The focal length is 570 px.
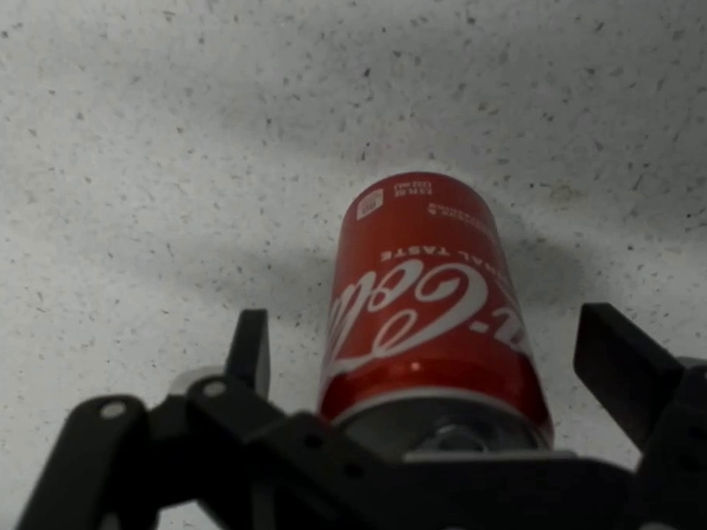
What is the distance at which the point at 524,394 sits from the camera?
134 millimetres

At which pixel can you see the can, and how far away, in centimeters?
(427,301), 14.5 centimeters

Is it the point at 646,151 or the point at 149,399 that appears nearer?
the point at 646,151

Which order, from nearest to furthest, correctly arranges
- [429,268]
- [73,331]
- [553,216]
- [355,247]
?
[429,268], [355,247], [553,216], [73,331]

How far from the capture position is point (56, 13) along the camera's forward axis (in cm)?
17.8

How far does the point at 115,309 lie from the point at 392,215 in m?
0.142

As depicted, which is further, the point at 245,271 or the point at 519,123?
the point at 245,271

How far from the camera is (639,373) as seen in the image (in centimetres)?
13.7

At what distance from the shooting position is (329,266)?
0.231 metres

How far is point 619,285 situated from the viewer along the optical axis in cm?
22.9

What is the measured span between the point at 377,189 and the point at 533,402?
91 millimetres

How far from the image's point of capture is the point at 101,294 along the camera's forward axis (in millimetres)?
246

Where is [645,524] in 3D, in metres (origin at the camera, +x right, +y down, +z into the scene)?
(0.036, 0.032, 0.075)

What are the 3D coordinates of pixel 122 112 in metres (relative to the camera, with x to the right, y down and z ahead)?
(-0.081, -0.054, 0.196)

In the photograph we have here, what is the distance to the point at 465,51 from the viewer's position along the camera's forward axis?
0.592 feet

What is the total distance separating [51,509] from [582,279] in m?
0.200

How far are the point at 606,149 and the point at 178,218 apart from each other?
0.156 m

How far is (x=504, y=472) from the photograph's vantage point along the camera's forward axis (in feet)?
0.300
